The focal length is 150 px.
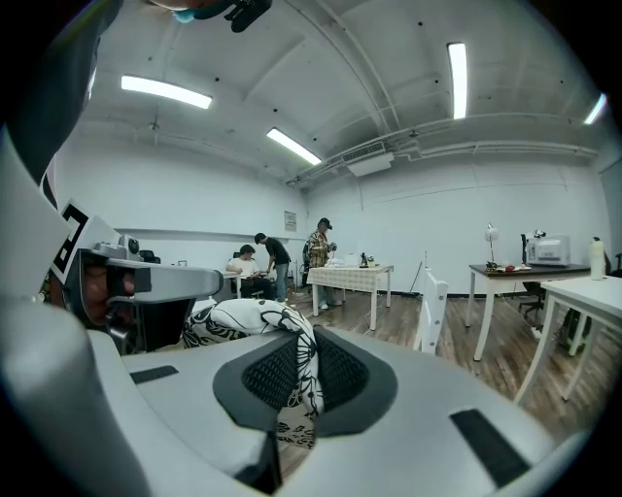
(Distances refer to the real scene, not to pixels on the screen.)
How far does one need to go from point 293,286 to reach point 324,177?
326.3 centimetres

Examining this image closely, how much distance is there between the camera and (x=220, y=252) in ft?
8.955

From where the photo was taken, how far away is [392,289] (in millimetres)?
3230

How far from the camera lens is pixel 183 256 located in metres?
2.176

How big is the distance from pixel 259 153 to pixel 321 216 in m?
2.385

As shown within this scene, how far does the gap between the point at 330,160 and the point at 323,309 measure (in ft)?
11.312

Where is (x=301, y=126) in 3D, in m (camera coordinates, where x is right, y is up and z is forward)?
(-0.286, 2.473, 2.369)

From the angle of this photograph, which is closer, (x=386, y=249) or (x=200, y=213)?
(x=200, y=213)

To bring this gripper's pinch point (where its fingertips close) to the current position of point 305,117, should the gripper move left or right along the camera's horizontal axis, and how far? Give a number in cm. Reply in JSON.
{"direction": "left", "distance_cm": 19.2}

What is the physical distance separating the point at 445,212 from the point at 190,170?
5179mm

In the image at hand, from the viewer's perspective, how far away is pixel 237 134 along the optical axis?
222.9cm

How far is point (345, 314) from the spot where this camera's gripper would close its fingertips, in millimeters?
2443

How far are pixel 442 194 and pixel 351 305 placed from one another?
301.8 cm

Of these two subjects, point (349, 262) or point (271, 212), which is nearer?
point (349, 262)

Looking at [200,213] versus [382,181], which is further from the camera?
[382,181]

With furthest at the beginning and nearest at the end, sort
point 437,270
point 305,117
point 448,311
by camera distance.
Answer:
point 437,270
point 305,117
point 448,311

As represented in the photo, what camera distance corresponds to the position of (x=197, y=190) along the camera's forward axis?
89.75 inches

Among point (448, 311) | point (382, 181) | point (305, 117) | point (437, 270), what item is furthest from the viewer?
point (382, 181)

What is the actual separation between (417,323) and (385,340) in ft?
2.165

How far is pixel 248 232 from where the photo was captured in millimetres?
3157

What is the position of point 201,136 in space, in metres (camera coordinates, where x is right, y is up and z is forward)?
(-2.198, 2.231, 1.955)

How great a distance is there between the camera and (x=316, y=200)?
4.420m

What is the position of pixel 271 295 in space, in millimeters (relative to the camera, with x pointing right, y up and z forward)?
(-774, -749, 2444)

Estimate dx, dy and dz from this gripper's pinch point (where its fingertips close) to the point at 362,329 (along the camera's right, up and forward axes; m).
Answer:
(0.608, -0.965, 1.665)

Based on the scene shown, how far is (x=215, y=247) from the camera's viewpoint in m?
2.656

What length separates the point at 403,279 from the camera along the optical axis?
3.056m

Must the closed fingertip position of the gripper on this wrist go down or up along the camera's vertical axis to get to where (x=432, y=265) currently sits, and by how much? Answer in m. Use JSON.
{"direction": "down", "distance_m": 0.223}
